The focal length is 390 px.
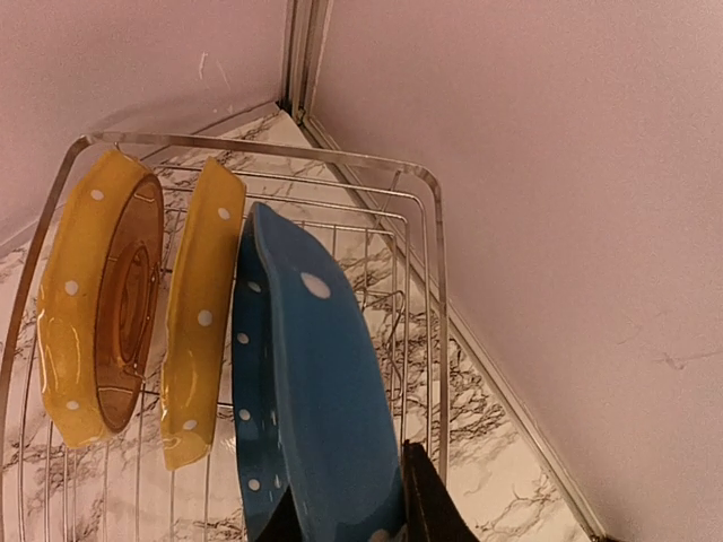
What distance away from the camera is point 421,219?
1.265 feet

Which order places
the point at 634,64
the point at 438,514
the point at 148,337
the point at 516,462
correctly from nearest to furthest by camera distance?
the point at 438,514, the point at 634,64, the point at 148,337, the point at 516,462

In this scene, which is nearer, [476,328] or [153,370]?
[153,370]

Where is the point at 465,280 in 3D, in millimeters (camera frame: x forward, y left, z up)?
(373, -112, -12)

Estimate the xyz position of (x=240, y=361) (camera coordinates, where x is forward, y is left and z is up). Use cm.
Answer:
(13.6, 4.1, -3.4)

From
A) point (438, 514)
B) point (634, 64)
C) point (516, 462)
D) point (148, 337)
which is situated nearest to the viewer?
point (438, 514)

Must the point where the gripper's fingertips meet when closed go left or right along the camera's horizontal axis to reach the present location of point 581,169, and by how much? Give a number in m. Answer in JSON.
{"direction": "right", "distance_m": 0.145}

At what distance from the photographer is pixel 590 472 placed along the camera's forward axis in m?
0.321

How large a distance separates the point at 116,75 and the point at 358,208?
0.275 m

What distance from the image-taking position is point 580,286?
10.22 inches

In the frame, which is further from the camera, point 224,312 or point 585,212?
point 585,212

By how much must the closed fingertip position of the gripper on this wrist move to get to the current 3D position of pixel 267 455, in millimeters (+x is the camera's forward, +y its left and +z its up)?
(33, 31, -15)

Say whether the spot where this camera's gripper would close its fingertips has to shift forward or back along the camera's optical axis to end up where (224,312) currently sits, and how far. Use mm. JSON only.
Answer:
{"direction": "forward", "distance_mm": 66}

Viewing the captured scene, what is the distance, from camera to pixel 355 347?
0.077 meters

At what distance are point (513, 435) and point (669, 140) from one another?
30.8 centimetres

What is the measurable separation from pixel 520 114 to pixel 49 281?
0.940 ft

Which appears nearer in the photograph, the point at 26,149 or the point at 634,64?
the point at 634,64

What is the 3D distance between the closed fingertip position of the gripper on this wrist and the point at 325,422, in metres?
0.038

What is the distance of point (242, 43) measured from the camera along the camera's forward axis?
0.347 metres

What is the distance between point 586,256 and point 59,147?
0.470 metres

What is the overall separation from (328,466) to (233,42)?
1.310 feet

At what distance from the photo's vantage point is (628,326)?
0.233m

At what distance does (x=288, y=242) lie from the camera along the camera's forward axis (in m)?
0.095

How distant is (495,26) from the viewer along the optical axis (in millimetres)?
209

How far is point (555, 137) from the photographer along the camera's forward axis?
22.0 centimetres

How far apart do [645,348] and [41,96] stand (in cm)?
52.4

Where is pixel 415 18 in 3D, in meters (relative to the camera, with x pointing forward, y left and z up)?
(0.261, -0.049, 0.196)
